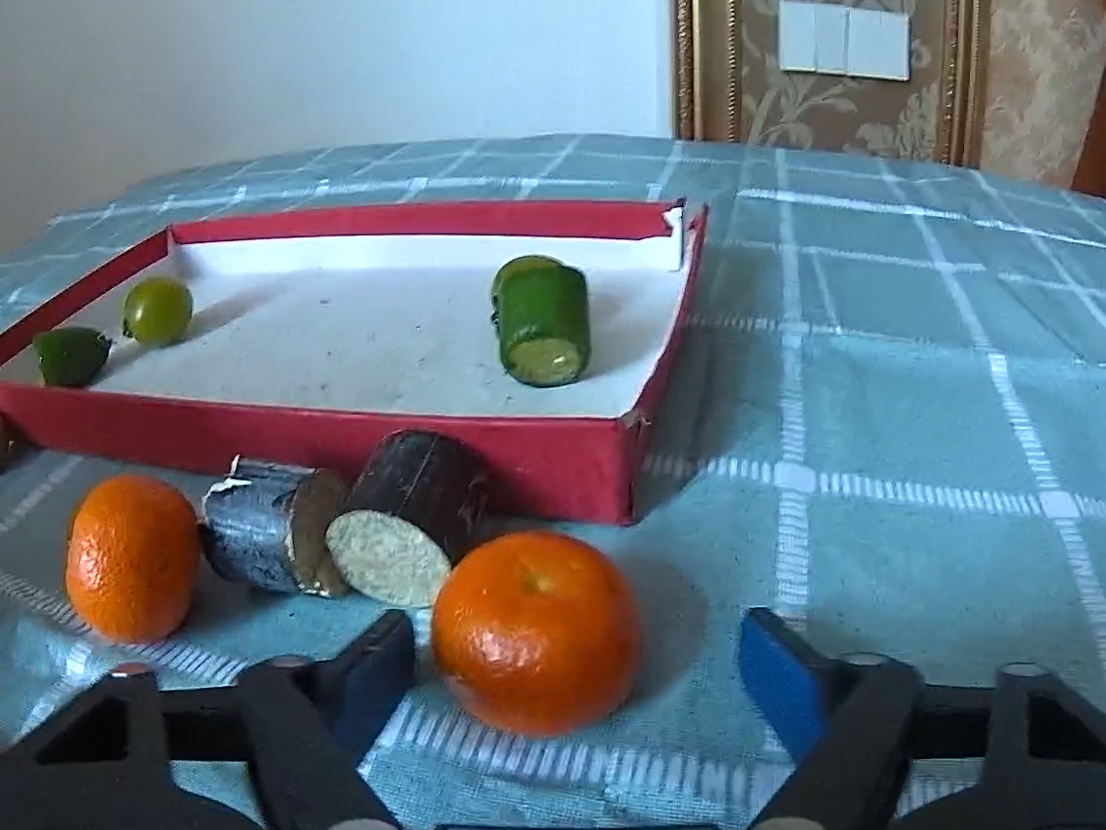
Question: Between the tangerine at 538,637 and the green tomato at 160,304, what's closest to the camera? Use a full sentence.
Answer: Looking at the tangerine at 538,637 and the green tomato at 160,304, the camera sits closer to the tangerine.

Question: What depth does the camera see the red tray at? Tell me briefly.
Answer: The depth of the red tray is 31 centimeters.

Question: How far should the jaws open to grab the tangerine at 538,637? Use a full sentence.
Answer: The real-world width of the tangerine at 538,637 is close to 4 centimeters.

